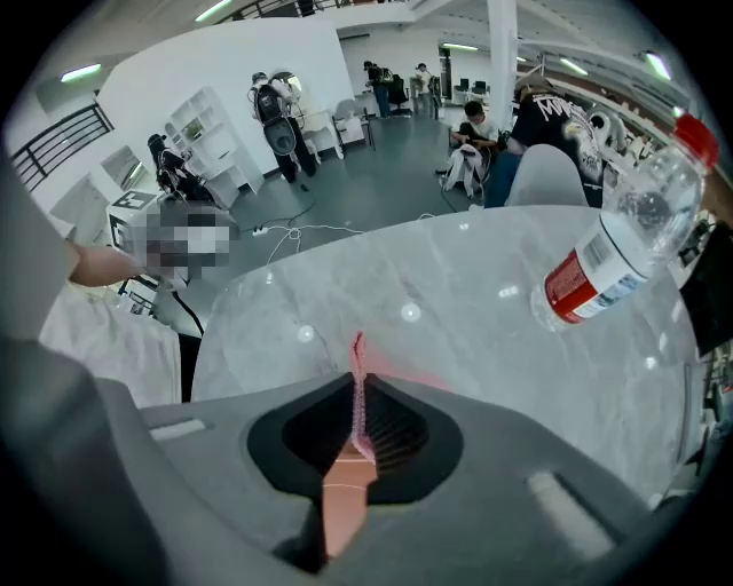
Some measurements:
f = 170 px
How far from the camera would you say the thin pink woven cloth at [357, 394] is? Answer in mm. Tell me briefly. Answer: The thin pink woven cloth at [357, 394] is at a depth of 98 mm.
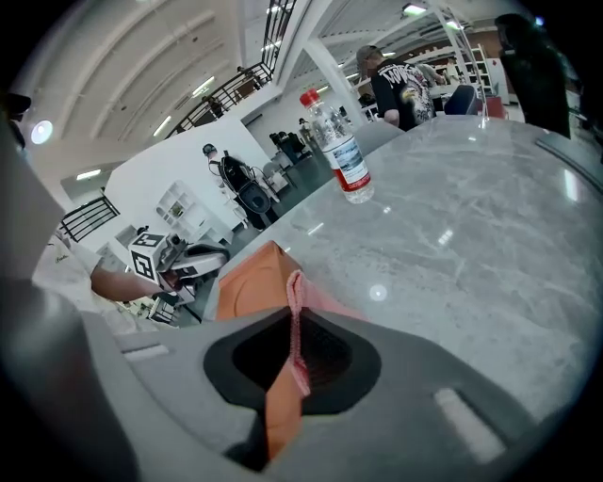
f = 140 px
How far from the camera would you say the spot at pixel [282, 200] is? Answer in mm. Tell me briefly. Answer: The spot at pixel [282, 200] is at a depth of 3004 mm.
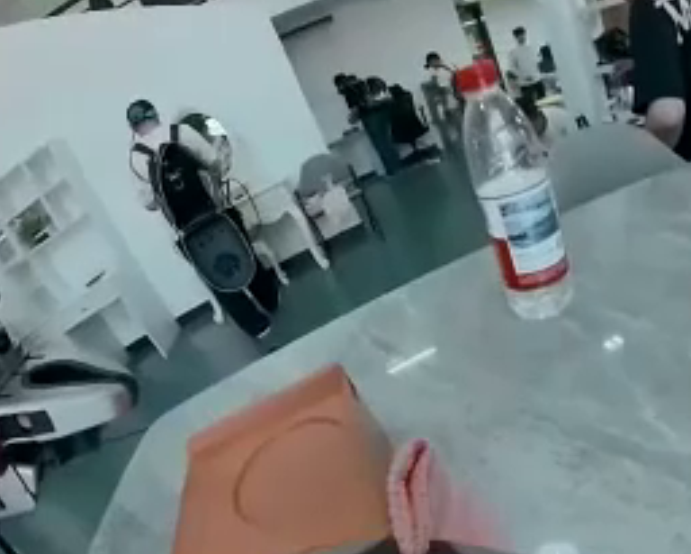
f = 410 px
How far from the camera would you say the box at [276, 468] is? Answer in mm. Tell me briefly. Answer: The box at [276, 468] is at a depth of 237 mm.
